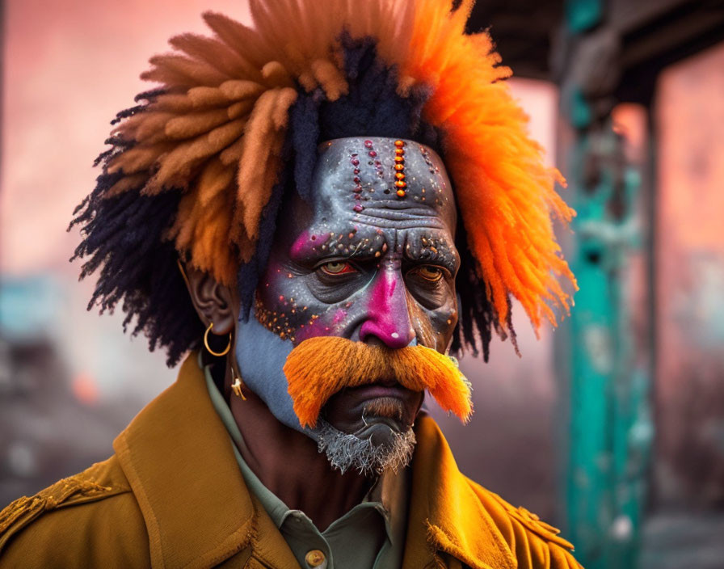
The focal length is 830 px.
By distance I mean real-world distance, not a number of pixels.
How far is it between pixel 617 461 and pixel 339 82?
15.3ft

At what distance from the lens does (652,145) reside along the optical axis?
27.9ft

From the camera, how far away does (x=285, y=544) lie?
2211 mm

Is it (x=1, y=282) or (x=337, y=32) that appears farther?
(x=1, y=282)

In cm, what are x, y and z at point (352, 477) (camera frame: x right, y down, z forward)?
(-3, 57, 245)

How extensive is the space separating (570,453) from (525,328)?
57.7 inches

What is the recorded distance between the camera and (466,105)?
2.45 meters

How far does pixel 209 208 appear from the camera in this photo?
2.30m

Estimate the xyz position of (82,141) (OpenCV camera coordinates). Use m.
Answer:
(-2.01, -1.03, 5.96)

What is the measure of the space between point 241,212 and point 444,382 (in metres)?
0.73

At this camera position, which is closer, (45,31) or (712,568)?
(45,31)

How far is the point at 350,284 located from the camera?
224cm

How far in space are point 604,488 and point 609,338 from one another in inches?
43.2

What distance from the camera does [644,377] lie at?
833 cm

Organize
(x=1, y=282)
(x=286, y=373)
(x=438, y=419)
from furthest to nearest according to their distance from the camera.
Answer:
1. (x=438, y=419)
2. (x=1, y=282)
3. (x=286, y=373)

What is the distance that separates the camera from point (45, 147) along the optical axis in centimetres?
591

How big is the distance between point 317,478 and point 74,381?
4039 millimetres

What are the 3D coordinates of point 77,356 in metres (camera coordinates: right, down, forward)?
(-2.04, 0.51, 5.93)

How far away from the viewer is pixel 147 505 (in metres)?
2.14

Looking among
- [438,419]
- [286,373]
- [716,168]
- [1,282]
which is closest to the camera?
[286,373]

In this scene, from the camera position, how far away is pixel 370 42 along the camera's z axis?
2.37 meters

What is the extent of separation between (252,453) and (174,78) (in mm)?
1102

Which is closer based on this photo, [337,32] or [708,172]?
[337,32]
